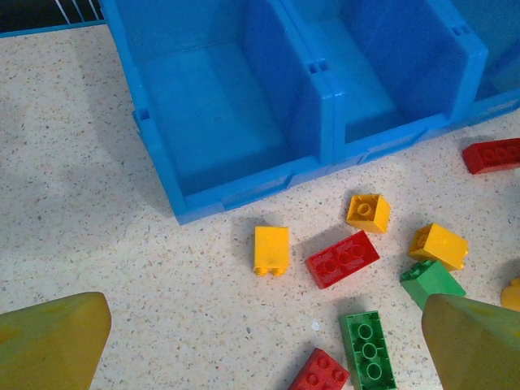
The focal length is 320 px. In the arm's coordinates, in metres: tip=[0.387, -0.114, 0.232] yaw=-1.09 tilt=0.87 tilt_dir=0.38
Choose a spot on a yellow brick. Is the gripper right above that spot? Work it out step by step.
Yellow brick: at (271, 240)
Spot straight below the gripper: (238, 320)
Offset right in the image ≈ 0.027 m
Offset up in the image ≈ 0.069 m
Image right, in the arm's axes = (cos(yaw), sin(yaw)) = (cos(-1.09), sin(-1.09)) = (0.462, -0.887)
Image up, in the arm's axes = (-sin(yaw), cos(yaw)) = (0.887, 0.462)
Move = offset right × image right + offset up × image up = 0.027 × (0.462, -0.887) + 0.069 × (0.887, 0.462) = (0.074, 0.008) m
Goal = tip + move = (0.387, -0.114) + (0.074, 0.008) = (0.461, -0.106) m
Distance to move = √(0.074² + 0.008²) = 0.074 m
Lined up (within 0.02 m)? 0.074 ≥ 0.02, so no
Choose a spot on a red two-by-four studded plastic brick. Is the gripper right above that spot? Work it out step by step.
Red two-by-four studded plastic brick: at (493, 156)
Spot straight below the gripper: (238, 320)
Offset right in the image ≈ 0.284 m
Offset up in the image ≈ 0.174 m
Image right, in the arm's axes = (cos(yaw), sin(yaw)) = (cos(-1.09), sin(-1.09)) = (0.462, -0.887)
Image up, in the arm's axes = (-sin(yaw), cos(yaw)) = (0.887, 0.462)
Move = offset right × image right + offset up × image up = 0.284 × (0.462, -0.887) + 0.174 × (0.887, 0.462) = (0.286, -0.172) m
Goal = tip + move = (0.387, -0.114) + (0.286, -0.172) = (0.673, -0.286) m
Distance to move = √(0.286² + (-0.172)²) = 0.334 m
Lined up (within 0.02 m)? 0.334 ≥ 0.02, so no
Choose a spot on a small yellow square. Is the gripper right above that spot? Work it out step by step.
Small yellow square: at (434, 243)
Spot straight below the gripper: (238, 320)
Offset right in the image ≈ 0.186 m
Offset up in the image ≈ 0.070 m
Image right, in the arm's axes = (cos(yaw), sin(yaw)) = (cos(-1.09), sin(-1.09)) = (0.462, -0.887)
Image up, in the arm's axes = (-sin(yaw), cos(yaw)) = (0.887, 0.462)
Move = offset right × image right + offset up × image up = 0.186 × (0.462, -0.887) + 0.070 × (0.887, 0.462) = (0.148, -0.133) m
Goal = tip + move = (0.387, -0.114) + (0.148, -0.133) = (0.535, -0.247) m
Distance to move = √(0.148² + (-0.133)²) = 0.199 m
Lined up (within 0.02 m)? 0.199 ≥ 0.02, so no
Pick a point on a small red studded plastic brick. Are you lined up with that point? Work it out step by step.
Small red studded plastic brick: at (353, 253)
Spot straight below the gripper: (238, 320)
Offset right in the image ≈ 0.107 m
Offset up in the image ≈ 0.060 m
Image right, in the arm's axes = (cos(yaw), sin(yaw)) = (cos(-1.09), sin(-1.09)) = (0.462, -0.887)
Image up, in the arm's axes = (-sin(yaw), cos(yaw)) = (0.887, 0.462)
Move = offset right × image right + offset up × image up = 0.107 × (0.462, -0.887) + 0.060 × (0.887, 0.462) = (0.103, -0.067) m
Goal = tip + move = (0.387, -0.114) + (0.103, -0.067) = (0.490, -0.181) m
Distance to move = √(0.103² + (-0.067)²) = 0.123 m
Lined up (within 0.02 m)? 0.123 ≥ 0.02, so no
